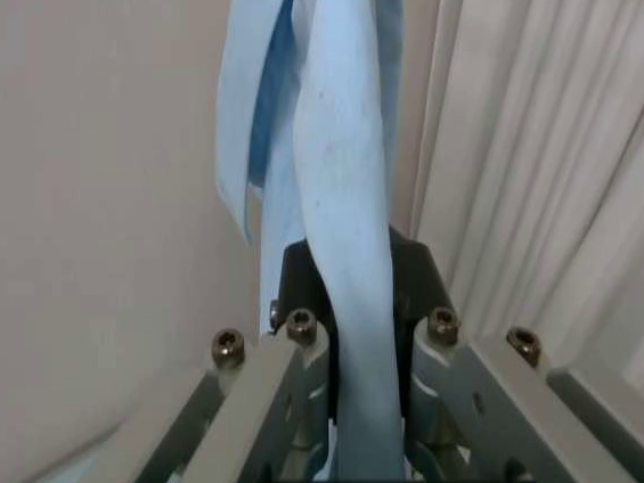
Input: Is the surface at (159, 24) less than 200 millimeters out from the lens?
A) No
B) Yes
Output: A
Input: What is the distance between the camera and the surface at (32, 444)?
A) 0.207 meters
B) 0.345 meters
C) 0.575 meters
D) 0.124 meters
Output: C
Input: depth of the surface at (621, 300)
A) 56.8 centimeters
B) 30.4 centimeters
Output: A
